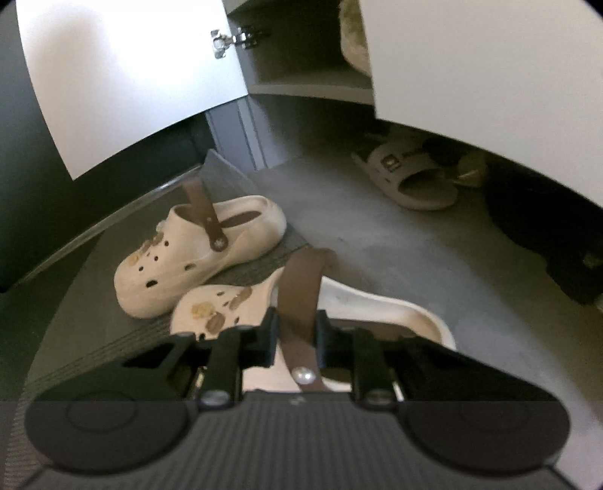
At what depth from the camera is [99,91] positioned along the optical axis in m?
0.346

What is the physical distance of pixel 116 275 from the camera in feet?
1.021

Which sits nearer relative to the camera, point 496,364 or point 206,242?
point 496,364

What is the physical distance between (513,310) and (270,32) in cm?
60.1

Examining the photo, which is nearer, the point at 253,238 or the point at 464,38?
the point at 464,38

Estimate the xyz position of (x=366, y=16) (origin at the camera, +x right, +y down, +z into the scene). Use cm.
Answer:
(4.9, -18.0, 15.8)

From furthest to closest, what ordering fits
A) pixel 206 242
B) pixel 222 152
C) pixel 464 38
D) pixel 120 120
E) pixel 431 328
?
pixel 222 152 > pixel 120 120 > pixel 206 242 > pixel 431 328 > pixel 464 38

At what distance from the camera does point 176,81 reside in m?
0.412

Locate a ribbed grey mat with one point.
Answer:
[264, 271]

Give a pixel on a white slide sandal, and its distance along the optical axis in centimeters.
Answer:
[407,173], 39.6 centimeters

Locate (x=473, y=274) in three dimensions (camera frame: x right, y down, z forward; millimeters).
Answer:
(200, 32, 284)

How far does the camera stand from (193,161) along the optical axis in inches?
26.40

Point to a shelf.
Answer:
(313, 79)

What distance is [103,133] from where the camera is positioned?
0.391 meters

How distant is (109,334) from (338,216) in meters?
0.384

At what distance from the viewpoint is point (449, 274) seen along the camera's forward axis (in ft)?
0.963

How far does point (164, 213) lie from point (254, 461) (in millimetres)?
568

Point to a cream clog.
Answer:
(226, 309)

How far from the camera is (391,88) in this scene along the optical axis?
192 mm

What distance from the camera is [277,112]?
1.752 feet

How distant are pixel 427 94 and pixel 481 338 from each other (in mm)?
228
